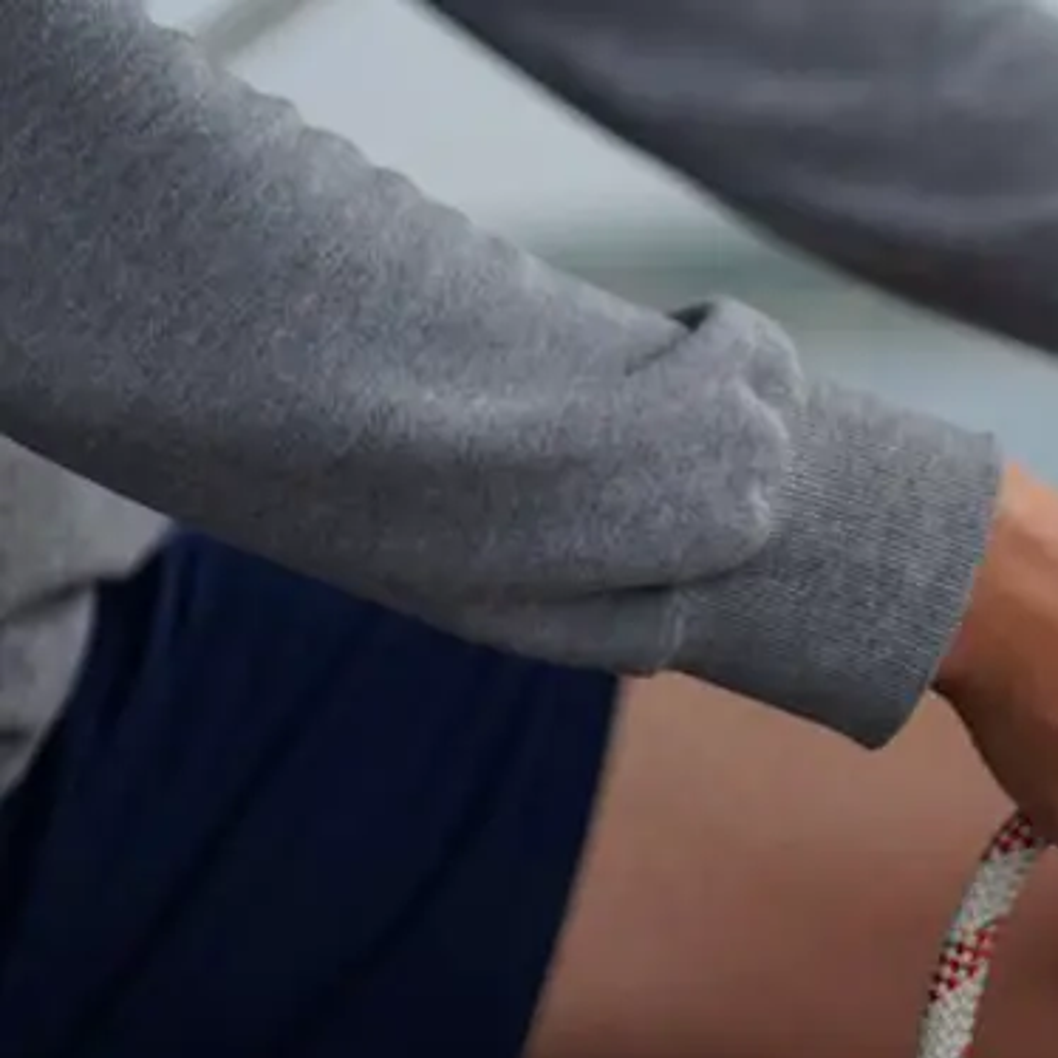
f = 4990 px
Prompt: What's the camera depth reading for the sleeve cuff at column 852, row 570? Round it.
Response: Looks like 1.4 m.

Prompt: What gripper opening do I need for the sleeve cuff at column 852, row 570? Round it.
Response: About 0.1 m across.

